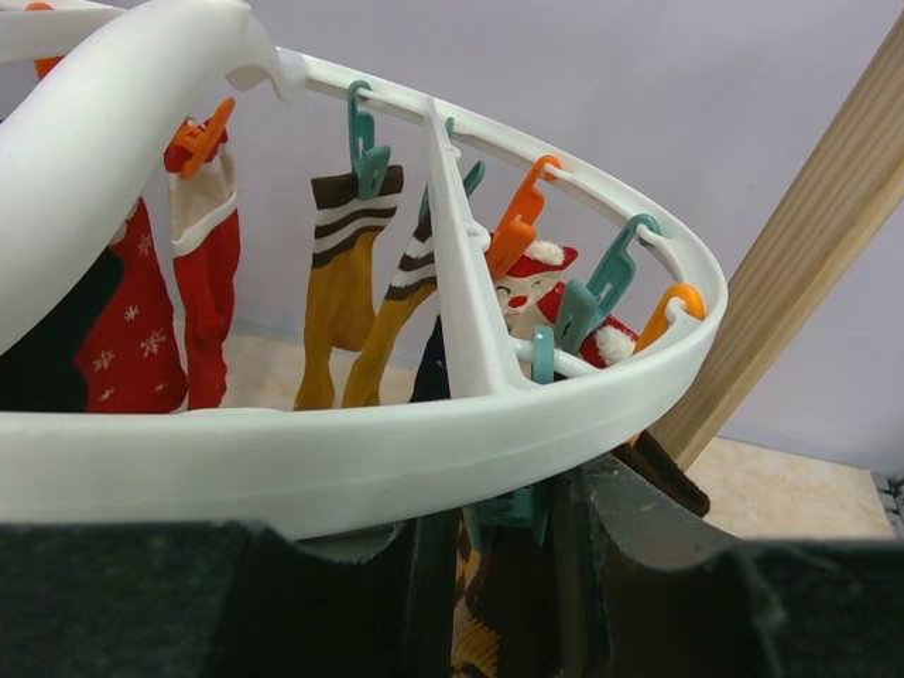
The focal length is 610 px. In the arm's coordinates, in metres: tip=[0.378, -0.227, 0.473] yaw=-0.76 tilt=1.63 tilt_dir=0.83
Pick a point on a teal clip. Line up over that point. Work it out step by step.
Teal clip: at (516, 510)
Where the gripper would land: (507, 418)
Offset right in the image: about 0.000 m
Offset up in the image: about -0.029 m
Image right, in the arm's axes = (cos(yaw), sin(yaw)) = (cos(-0.76), sin(-0.76)) = (0.725, -0.689)
Image up, in the arm's axes = (-sin(yaw), cos(yaw)) = (0.689, 0.725)
Move = offset right * image right + offset up * image up = 0.000 * (0.725, -0.689) + (-0.029) * (0.689, 0.725) = (-0.020, -0.021) m
Goal = tip + move = (0.378, -0.227) + (-0.020, -0.021) = (0.358, -0.248) m
Length of the move = sqrt((-0.020)^2 + (-0.021)^2) = 0.029 m
Lined up before the move (within 0.02 m)? 0.029 >= 0.02, so no
